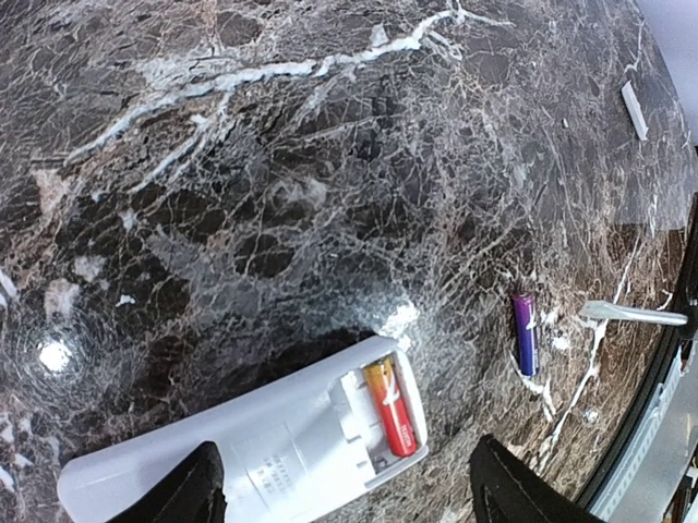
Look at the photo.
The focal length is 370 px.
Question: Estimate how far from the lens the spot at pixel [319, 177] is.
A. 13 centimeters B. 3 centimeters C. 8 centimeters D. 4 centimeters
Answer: A

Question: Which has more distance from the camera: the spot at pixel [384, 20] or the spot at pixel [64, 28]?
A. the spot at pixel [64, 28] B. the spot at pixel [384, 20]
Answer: B

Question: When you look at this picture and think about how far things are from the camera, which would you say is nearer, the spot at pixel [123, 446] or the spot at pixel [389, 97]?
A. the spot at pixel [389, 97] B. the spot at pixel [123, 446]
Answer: B

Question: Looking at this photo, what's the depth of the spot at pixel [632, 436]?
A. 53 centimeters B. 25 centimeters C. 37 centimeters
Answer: B

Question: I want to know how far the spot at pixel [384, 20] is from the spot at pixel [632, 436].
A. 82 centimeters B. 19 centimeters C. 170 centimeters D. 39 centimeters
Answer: D

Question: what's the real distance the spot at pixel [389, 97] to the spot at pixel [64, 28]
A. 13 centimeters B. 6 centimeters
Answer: A

